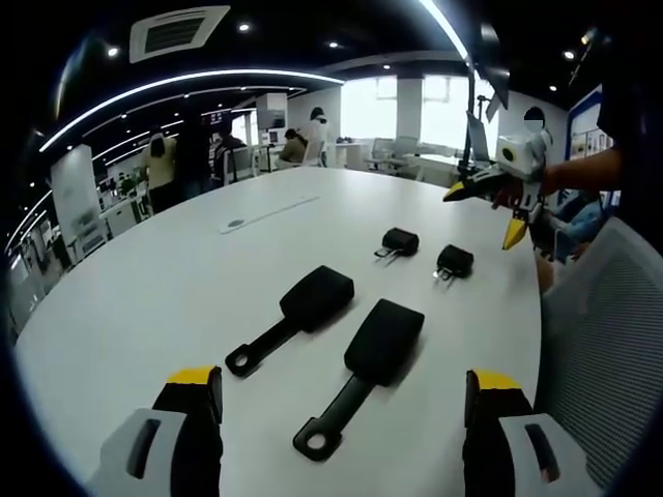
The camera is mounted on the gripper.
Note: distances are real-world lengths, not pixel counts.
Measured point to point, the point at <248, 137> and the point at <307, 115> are 1718 mm apart.
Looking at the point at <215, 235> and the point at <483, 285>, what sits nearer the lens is the point at <483, 285>.
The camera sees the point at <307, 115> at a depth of 4993 mm.
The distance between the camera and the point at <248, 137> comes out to 4764 mm.
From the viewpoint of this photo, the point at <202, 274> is 305 mm away.
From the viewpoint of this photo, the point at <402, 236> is 342 mm away.
